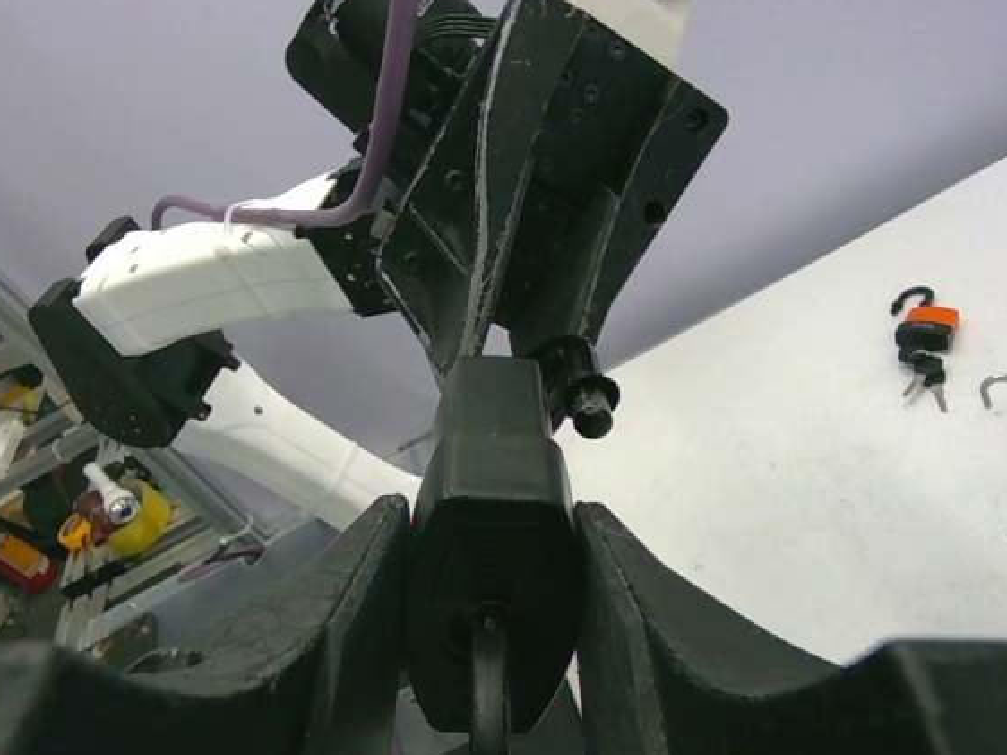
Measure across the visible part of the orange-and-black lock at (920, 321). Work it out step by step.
True size ≈ 5.4 cm
Opposite edges: (898, 327), (957, 312)
Size in the image = √((957 - 898)² + (327 - 312)²) = 61 px
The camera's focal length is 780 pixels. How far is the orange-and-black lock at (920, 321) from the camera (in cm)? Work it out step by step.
Depth = focal length × true size / size in the image = 780 × 5.4 / 61 = 69.0 cm
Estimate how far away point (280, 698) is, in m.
0.063
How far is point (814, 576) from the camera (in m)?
0.608
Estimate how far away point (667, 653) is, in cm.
7.6
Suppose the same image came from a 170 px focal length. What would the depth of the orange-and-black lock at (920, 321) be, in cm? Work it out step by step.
Depth = focal length × true size / size in the image = 170 × 5.4 / 61 = 15.0 cm
